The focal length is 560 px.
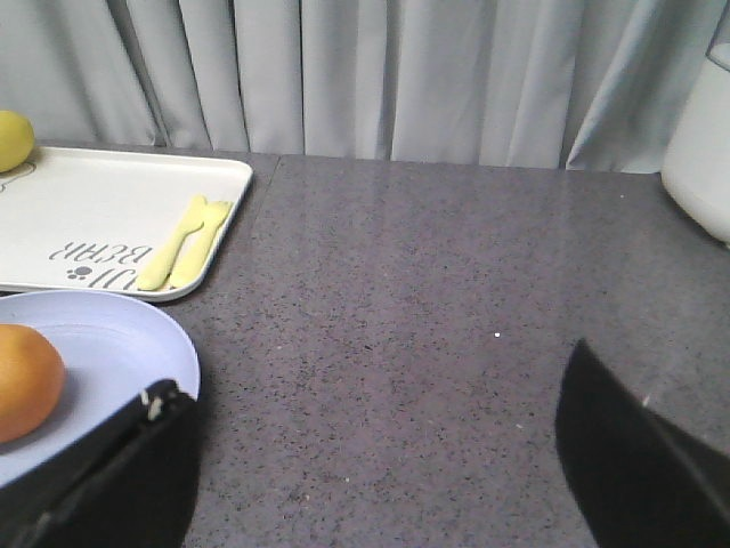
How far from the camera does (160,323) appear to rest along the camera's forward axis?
404 mm

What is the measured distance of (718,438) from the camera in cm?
37.9

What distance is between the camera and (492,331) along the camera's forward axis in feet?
1.501

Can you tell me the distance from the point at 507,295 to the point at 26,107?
631mm

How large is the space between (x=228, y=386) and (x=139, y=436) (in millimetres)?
314

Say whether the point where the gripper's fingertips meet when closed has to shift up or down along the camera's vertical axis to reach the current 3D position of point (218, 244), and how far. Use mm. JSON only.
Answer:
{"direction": "up", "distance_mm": 47}

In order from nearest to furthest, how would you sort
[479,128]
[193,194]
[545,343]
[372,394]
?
[372,394], [545,343], [193,194], [479,128]

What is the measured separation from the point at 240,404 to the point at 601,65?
1.840ft

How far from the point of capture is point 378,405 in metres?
0.386

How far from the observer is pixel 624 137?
73.1 centimetres

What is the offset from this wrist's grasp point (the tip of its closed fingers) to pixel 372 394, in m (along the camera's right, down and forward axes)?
(0.005, 0.062, 0.278)

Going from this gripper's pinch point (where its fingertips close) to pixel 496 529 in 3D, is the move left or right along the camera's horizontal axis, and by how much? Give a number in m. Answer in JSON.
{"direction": "right", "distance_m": 0.073}

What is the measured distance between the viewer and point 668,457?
0.259 feet

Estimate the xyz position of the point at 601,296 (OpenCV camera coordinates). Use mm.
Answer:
(215, 32, 505)

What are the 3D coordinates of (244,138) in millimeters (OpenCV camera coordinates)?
(-151, -158, 728)

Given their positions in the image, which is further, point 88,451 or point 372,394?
point 372,394

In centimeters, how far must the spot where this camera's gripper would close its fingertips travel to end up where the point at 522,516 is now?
25.4

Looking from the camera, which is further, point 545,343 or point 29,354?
point 545,343

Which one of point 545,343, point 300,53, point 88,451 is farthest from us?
point 300,53

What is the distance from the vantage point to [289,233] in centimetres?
56.8

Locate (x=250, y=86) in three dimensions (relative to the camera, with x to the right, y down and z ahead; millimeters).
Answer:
(-134, -211, 683)

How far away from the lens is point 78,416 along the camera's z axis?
36.9 cm

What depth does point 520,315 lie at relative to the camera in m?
0.477

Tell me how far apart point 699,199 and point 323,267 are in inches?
15.45

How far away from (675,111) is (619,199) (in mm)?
133

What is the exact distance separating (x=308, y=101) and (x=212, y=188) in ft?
0.549

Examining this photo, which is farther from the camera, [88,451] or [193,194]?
[193,194]
